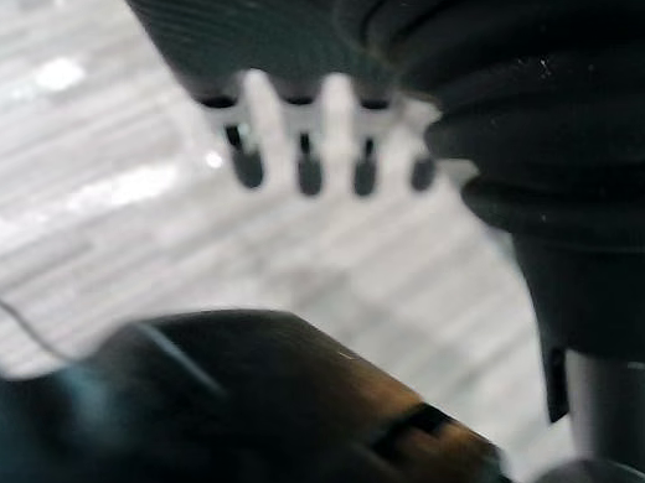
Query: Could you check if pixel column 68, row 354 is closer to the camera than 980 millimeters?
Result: Yes.
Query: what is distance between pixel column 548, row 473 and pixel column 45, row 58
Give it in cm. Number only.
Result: 91.1
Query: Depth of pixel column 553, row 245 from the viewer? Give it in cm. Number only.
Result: 6.4
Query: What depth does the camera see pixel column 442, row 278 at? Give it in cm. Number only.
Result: 61.9
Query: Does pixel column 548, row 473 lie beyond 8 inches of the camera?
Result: No.
